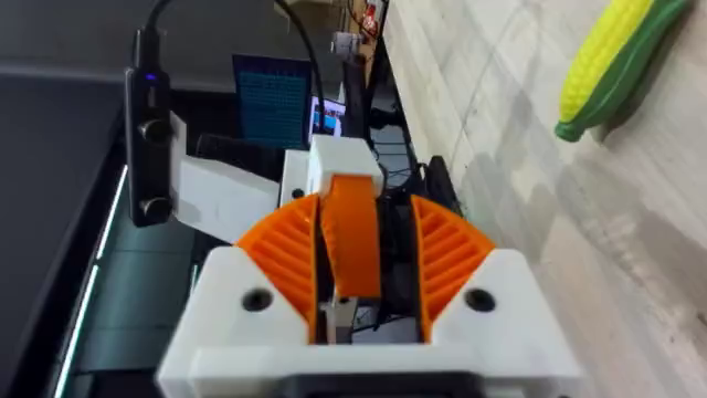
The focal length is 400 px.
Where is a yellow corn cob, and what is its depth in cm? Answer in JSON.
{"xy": [616, 25], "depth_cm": 19.8}
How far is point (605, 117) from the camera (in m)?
0.221
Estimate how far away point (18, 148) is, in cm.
276.4
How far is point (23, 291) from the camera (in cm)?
221.1
